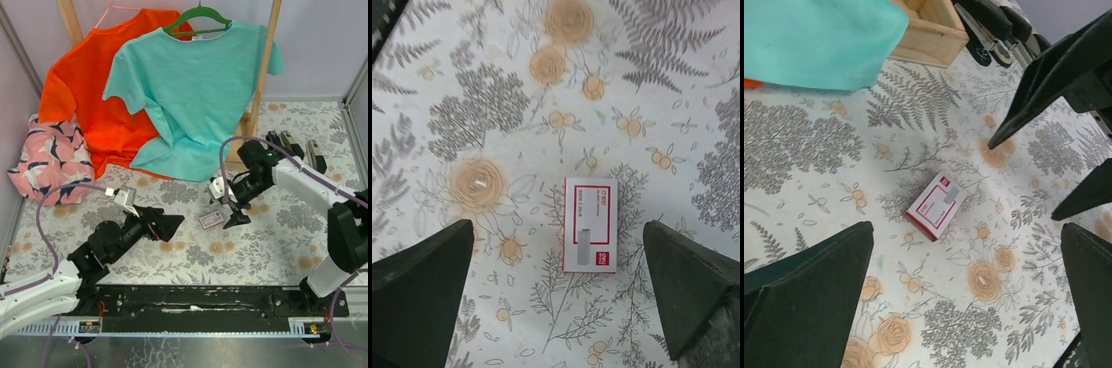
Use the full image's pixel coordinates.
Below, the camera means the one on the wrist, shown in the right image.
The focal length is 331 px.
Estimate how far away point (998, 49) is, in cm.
55.4
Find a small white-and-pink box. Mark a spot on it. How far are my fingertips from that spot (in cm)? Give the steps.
Where the fingertips would meet: at (967, 229), depth ≈ 14.9 cm
Small white-and-pink box: at (936, 205), depth ≈ 31.7 cm
Forward = object depth - fingertip depth = 31.7 - 14.9 = 16.8 cm
Right of the fingertips ≈ -3.2 cm
Down from the fingertips ≈ -0.1 cm
Straight-line distance = √(forward² + right² + down²) = √(16.8² + (-3.2)² + (-0.1)²) = 17.1 cm
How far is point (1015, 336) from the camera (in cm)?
31.6
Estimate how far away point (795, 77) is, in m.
0.282
